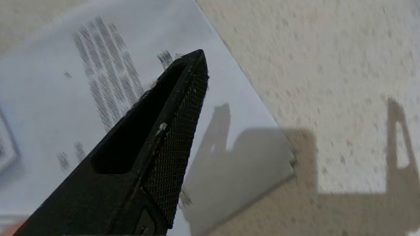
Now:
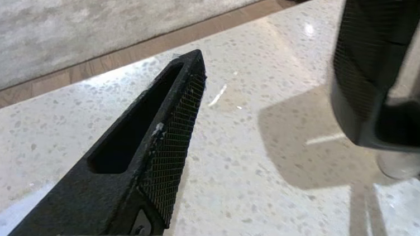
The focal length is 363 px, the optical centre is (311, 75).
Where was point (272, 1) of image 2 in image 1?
out of view
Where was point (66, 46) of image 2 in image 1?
out of view
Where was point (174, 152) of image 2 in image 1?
on the gripper
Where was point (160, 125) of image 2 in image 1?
on the gripper
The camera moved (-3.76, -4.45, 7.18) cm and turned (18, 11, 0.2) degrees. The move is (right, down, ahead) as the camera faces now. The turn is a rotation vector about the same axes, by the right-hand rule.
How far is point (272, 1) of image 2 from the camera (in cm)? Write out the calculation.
Same point in image 1: out of view, so can't triangulate
Depth by eye ≈ 170.4 cm
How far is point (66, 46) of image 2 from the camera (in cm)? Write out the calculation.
Same point in image 1: out of view, so can't triangulate
Depth by eye ≈ 151.0 cm
